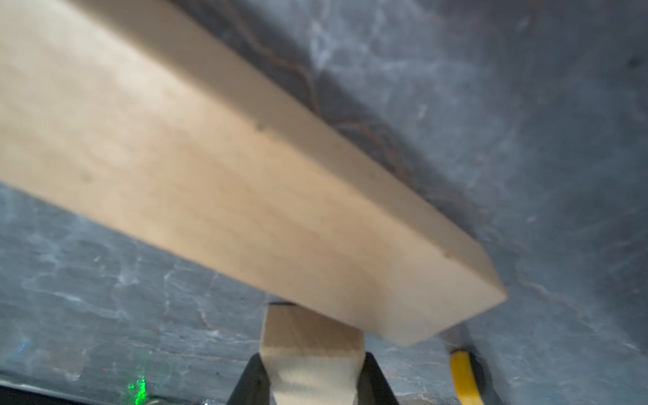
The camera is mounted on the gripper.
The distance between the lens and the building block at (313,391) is 93 mm.
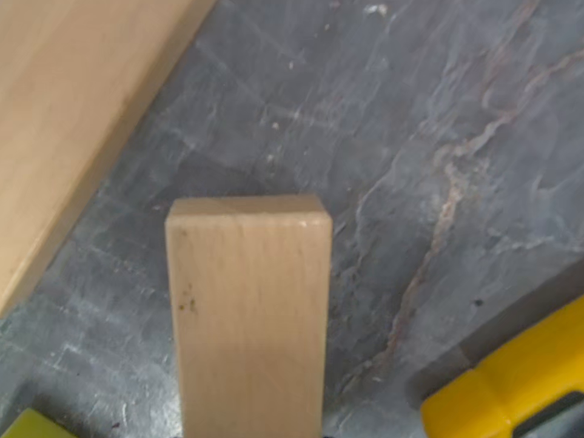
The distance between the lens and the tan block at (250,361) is 78 mm.
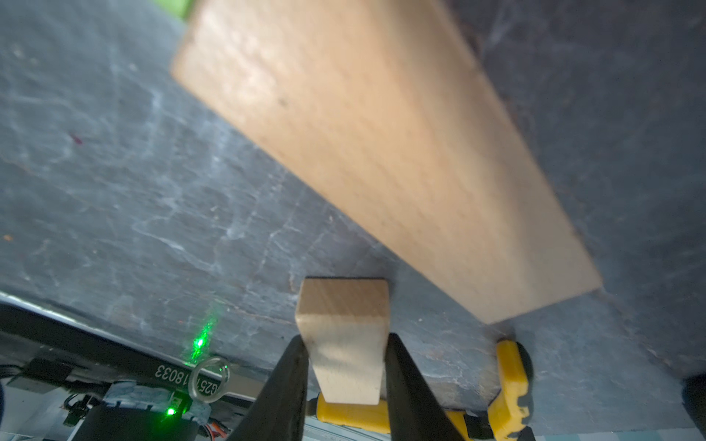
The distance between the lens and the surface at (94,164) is 62 mm.
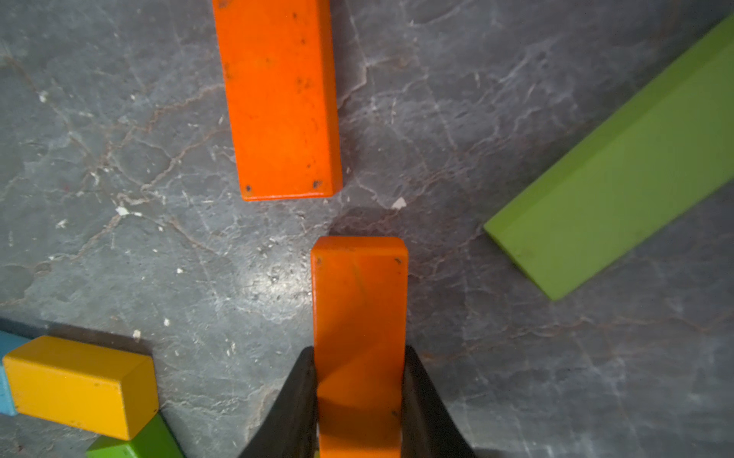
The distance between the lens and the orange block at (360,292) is 80 mm.
